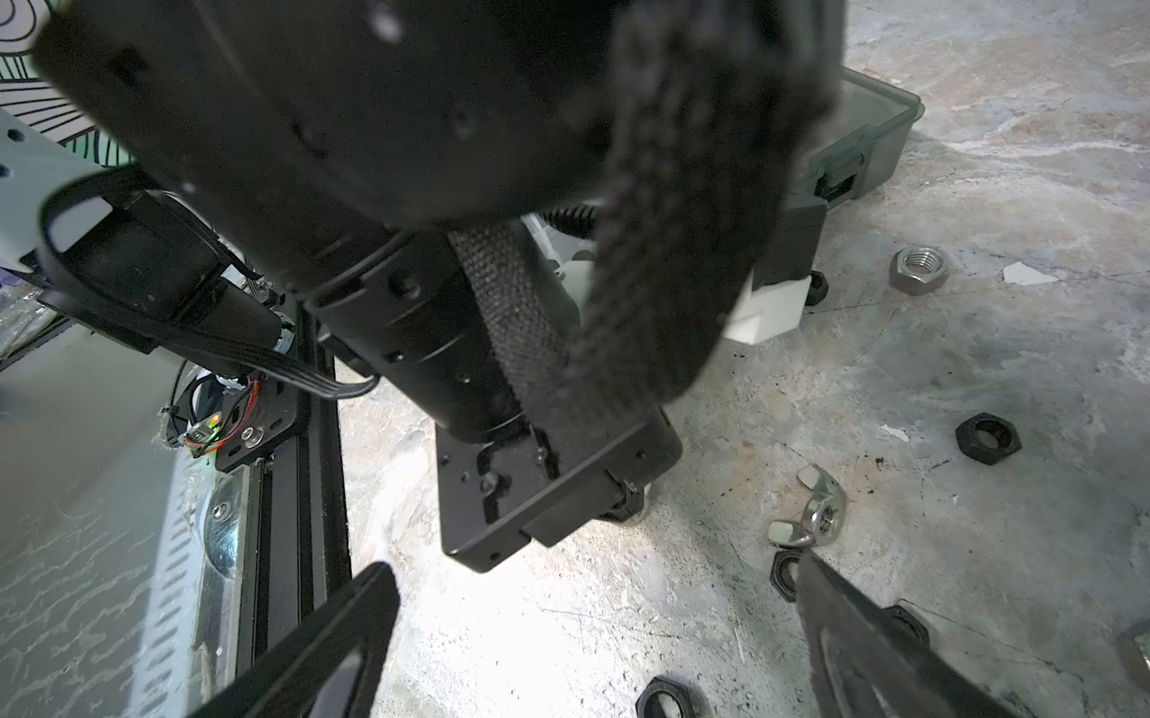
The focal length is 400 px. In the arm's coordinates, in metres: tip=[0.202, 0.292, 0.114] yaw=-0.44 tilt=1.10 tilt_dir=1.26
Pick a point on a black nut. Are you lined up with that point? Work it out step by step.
Black nut: pixel (988, 435)
Where the gripper would land if it went straight down: (651, 618)
Gap right in the image: about 0.158 m
Gap up in the image: about 0.060 m
Image right, in the arm's axes = (cos(yaw), sin(yaw)) = (cos(-0.44), sin(-0.44)) = (0.905, -0.426)
Image up, in the arm's axes = (-sin(yaw), cos(yaw)) = (0.426, 0.905)
Move = gap right * image right + gap up * image up = 0.158 * (0.905, -0.426) + 0.060 * (0.426, 0.905) = (0.169, -0.013) m
Target = tip + move = (0.202, 0.292) + (0.169, -0.013) = (0.371, 0.279) m
Length of the move = sqrt(0.169^2 + (-0.013)^2) = 0.169 m
Lined up (within 0.02 m)? 0.169 >= 0.02, so no
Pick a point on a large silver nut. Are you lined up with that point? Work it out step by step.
Large silver nut: pixel (920, 265)
Where the gripper would land if it went straight down: (651, 618)
Gap right in the image: about 0.168 m
Gap up in the image: about 0.153 m
Image right, in the arm's axes = (cos(yaw), sin(yaw)) = (cos(-0.44), sin(-0.44)) = (0.905, -0.426)
Image up, in the arm's axes = (-sin(yaw), cos(yaw)) = (0.426, 0.905)
Move = gap right * image right + gap up * image up = 0.168 * (0.905, -0.426) + 0.153 * (0.426, 0.905) = (0.217, 0.067) m
Target = tip + move = (0.202, 0.292) + (0.217, 0.067) = (0.419, 0.359) m
Length of the move = sqrt(0.217^2 + 0.067^2) = 0.227 m
Lined up (within 0.02 m)? 0.227 >= 0.02, so no
